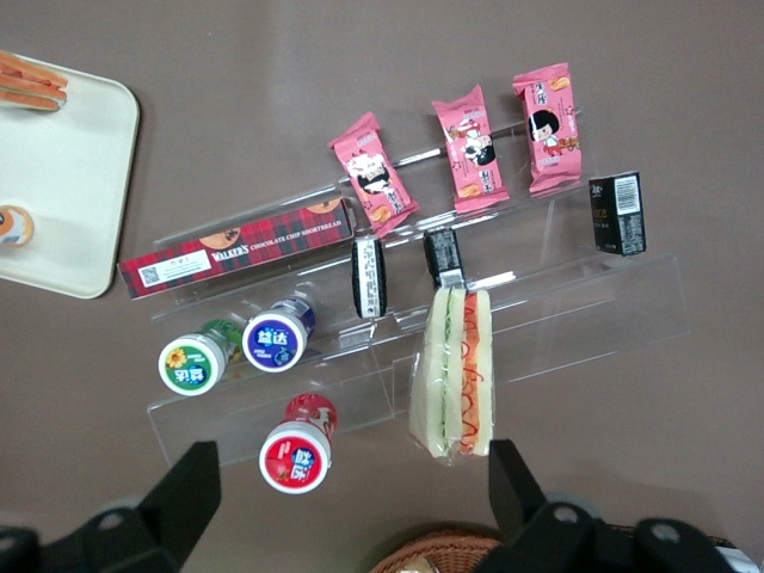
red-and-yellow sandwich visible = YES
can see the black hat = NO
